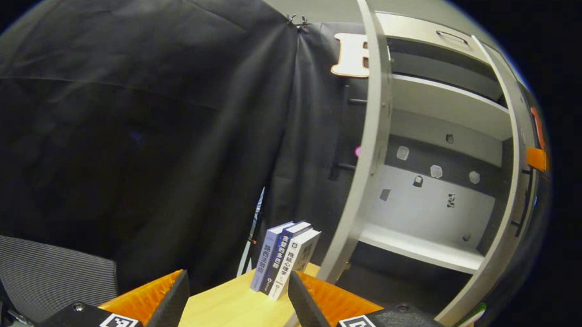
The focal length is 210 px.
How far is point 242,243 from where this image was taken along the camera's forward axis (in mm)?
815

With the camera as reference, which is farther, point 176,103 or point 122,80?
point 176,103

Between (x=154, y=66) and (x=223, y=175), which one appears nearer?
(x=154, y=66)

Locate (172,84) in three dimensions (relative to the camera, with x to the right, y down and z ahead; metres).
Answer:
(-0.296, -0.255, 0.452)

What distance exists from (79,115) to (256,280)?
0.709 m

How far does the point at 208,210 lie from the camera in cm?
62.5

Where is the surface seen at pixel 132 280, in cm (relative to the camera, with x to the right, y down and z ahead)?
(-45.2, 39.5, 38.0)

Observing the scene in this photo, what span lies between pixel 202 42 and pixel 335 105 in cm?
58.5

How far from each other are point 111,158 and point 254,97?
0.539 metres

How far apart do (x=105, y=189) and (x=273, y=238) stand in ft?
1.515

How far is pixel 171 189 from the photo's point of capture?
1.612 feet

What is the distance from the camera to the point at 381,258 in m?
0.587

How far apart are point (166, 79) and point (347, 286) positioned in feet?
2.649

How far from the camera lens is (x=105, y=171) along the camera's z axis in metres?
0.330

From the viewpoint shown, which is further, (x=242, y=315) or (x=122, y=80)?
(x=242, y=315)

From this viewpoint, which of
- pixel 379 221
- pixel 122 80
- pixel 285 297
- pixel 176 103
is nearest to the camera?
pixel 122 80

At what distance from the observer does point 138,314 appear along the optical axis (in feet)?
0.167

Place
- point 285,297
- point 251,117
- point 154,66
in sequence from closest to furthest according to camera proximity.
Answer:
1. point 154,66
2. point 285,297
3. point 251,117

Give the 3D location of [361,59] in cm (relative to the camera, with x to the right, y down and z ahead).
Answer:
(33.8, -51.6, 76.5)

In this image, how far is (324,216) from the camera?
2.733ft

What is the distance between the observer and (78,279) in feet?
0.679

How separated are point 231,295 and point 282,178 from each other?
1.806ft

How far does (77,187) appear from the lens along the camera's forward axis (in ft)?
0.881
